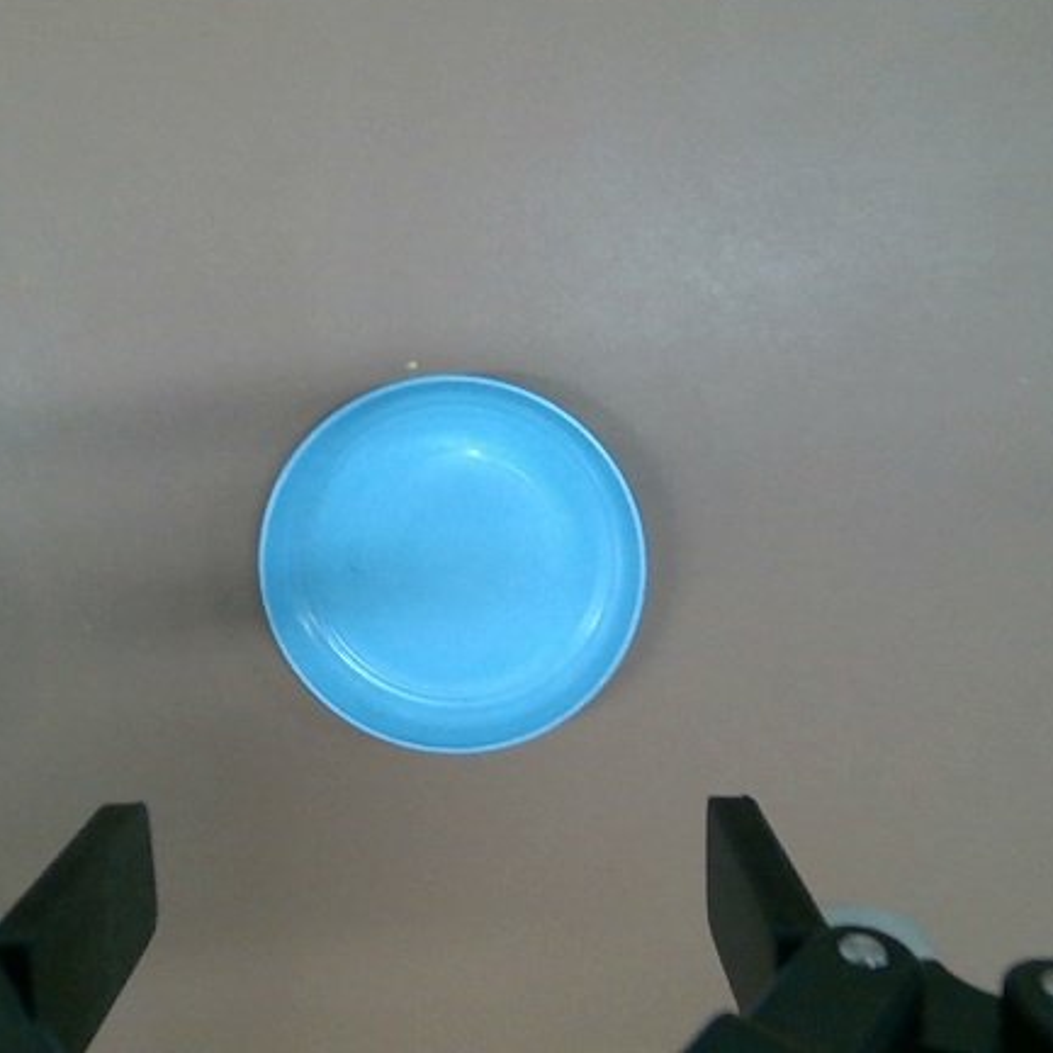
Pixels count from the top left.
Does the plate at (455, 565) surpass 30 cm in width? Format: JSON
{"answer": false}
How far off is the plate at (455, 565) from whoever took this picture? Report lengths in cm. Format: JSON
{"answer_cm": 50.1}
